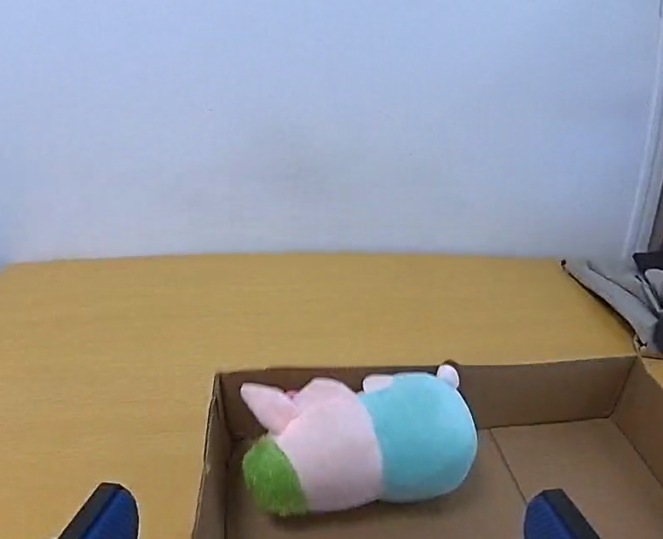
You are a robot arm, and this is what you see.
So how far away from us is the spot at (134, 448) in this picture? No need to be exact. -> About 45 centimetres from the camera.
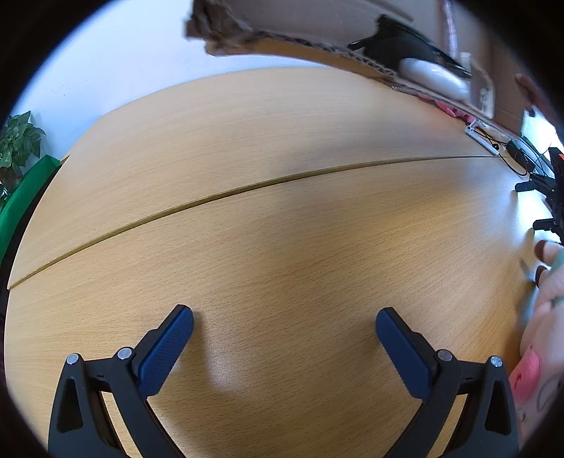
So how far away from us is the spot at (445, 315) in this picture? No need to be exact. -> About 12 centimetres from the camera.
